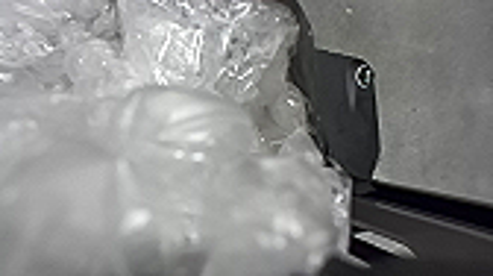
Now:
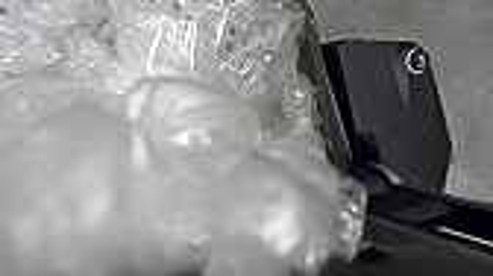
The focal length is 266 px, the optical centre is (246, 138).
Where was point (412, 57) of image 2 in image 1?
[362, 72]
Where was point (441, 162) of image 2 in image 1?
[371, 161]
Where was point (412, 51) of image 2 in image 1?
[361, 68]
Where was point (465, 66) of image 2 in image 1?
[398, 86]
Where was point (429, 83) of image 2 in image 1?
[371, 97]
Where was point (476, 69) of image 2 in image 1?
[406, 90]
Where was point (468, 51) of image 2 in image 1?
[401, 74]
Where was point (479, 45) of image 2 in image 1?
[410, 71]
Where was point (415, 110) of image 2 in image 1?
[357, 116]
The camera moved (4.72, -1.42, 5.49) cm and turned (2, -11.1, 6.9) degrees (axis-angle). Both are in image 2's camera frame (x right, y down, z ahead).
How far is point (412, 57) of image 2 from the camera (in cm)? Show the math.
Same point in image 1: (362, 72)
Lens distortion: small
With the camera's turn undone = (362, 72) rotated by (-2, 11.1, -6.9) degrees = (419, 57)
Parallax in x = 419 - 412 = 7 px, too small to triangulate
Depth by eye ≈ 55.2 cm
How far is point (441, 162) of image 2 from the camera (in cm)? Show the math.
Same point in image 1: (371, 161)
Lens distortion: small
With the camera's turn undone = (371, 161) rotated by (-2, 11.1, -6.9) degrees = (444, 153)
Parallax in y = 153 - 162 = -9 px, too small to triangulate
Depth by eye ≈ 54.9 cm
